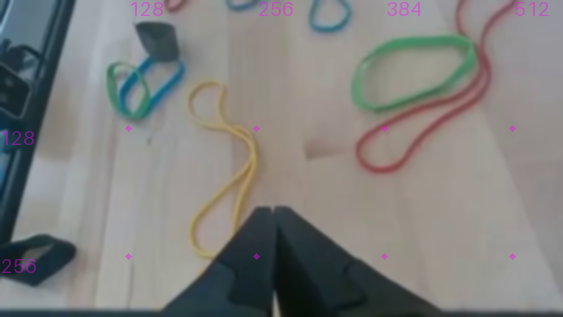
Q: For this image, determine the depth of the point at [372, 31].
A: It's 0.274 m away.
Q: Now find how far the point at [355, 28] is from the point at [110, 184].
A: The distance is about 0.199 m.
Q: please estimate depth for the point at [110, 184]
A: That's 0.281 m.
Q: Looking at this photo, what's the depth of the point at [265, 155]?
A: Roughly 0.253 m from the viewpoint.
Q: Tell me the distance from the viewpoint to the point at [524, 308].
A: I'd estimate 0.177 m.
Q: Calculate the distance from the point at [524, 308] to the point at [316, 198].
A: Somewhere around 0.101 m.
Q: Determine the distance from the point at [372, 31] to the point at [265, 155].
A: Best guess: 0.107 m.
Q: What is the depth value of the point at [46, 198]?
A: 0.295 m or so.
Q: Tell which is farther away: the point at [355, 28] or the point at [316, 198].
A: The more distant is the point at [355, 28].
